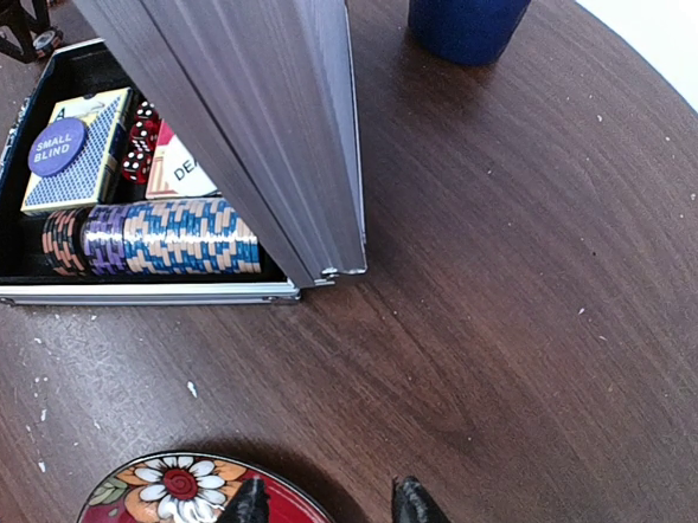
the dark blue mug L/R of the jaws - Right
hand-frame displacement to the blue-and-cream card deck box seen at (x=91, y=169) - Left 144mm; up 65mm; forward 157mm
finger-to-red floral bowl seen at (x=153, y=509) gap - 140mm
